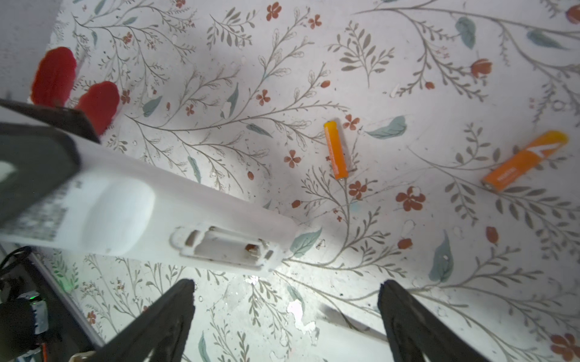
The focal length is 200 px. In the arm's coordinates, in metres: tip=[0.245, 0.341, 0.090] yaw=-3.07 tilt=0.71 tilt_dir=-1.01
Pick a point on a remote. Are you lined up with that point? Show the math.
Remote: pixel (157, 213)
Where the gripper would land if lowered vertically: (319, 256)
Error right in the image ~ -0.059 m
Error up in the image ~ 0.033 m
Image right, in the arm's axes = (cos(yaw), sin(yaw)) = (cos(-3.07), sin(-3.07)) = (-0.997, -0.072)
Image up, in the arm's axes = (-sin(yaw), cos(yaw)) = (0.072, -0.997)
Move = error right * image right + error up * image up = -0.059 * (-0.997, -0.072) + 0.033 * (0.072, -0.997) = (0.061, -0.029) m
Target = tip + move = (0.245, 0.341) + (0.061, -0.029) = (0.306, 0.312) m
Length of the move = sqrt(0.061**2 + (-0.029)**2) = 0.068 m
Lined up (within 0.02 m)? 0.068 >= 0.02, so no
